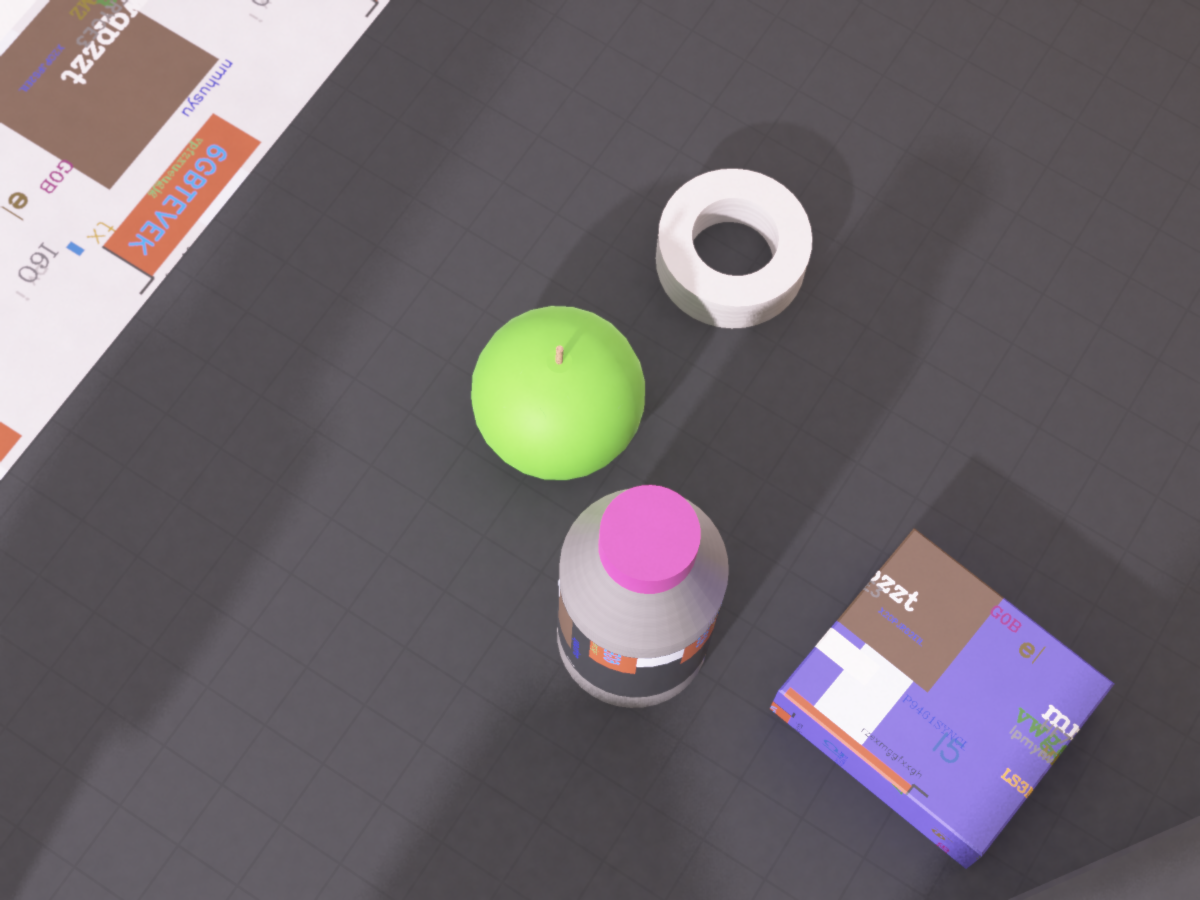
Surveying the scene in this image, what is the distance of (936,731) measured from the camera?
0.65 meters

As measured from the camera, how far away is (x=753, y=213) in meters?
0.74

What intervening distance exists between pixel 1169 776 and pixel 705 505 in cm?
18.4

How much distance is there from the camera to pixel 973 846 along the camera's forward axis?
0.64m

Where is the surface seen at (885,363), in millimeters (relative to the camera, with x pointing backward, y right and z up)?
(-727, 105, 32)

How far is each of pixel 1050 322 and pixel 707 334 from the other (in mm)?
128

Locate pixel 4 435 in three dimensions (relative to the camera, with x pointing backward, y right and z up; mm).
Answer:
(-1404, -423, 10)

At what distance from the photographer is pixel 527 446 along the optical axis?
66.8 centimetres

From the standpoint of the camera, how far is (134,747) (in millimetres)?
668

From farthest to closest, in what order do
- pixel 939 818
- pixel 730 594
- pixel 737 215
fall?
pixel 737 215
pixel 730 594
pixel 939 818

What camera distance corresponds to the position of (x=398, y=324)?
28.62 inches

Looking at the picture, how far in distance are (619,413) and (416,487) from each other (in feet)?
0.28

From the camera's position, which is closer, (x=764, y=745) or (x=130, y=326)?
(x=764, y=745)

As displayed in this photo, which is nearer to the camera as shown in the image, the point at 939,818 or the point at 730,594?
the point at 939,818

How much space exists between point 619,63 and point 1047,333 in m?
0.20

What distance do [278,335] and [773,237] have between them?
0.611ft

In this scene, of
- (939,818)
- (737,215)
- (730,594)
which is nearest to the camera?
(939,818)

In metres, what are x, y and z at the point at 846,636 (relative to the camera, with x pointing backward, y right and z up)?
(-0.662, 0.083, -0.062)

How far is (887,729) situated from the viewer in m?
0.65

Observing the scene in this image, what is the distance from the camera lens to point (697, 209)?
2.383ft

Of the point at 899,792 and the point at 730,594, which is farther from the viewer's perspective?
the point at 730,594

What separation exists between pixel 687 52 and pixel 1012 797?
31.4 cm

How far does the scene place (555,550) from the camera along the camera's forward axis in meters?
0.70
